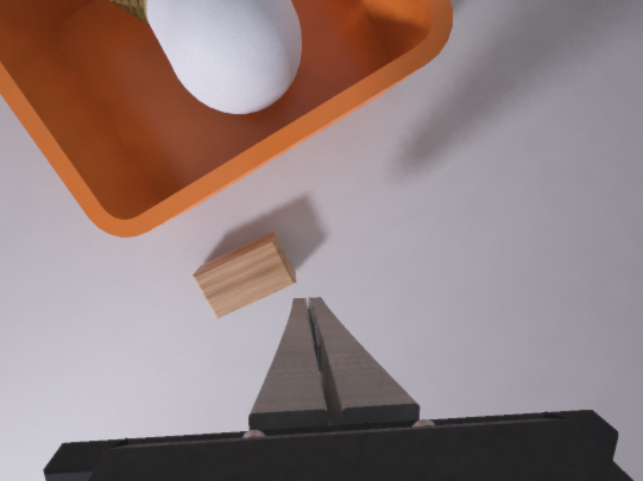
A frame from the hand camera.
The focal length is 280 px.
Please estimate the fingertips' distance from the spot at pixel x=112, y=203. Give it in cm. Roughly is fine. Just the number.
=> 9
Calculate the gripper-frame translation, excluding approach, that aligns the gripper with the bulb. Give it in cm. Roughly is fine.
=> left 4, up 11
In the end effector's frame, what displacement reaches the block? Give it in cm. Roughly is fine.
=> left 3, up 0, forward 3
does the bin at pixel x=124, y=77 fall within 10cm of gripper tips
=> No
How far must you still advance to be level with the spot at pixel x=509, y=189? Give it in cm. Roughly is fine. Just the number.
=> 4
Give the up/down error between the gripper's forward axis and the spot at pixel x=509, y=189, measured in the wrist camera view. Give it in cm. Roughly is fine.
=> up 5
